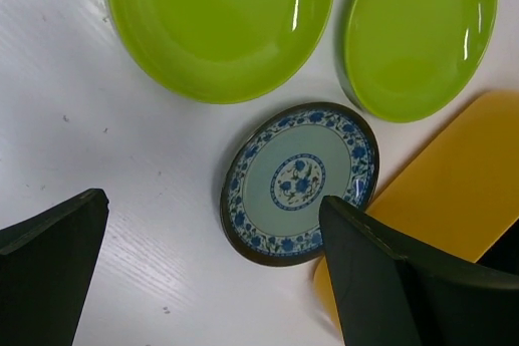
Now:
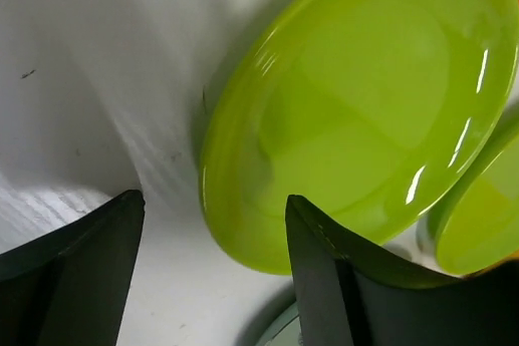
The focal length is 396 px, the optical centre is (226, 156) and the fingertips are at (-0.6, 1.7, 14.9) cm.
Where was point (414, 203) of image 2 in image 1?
[300, 28]
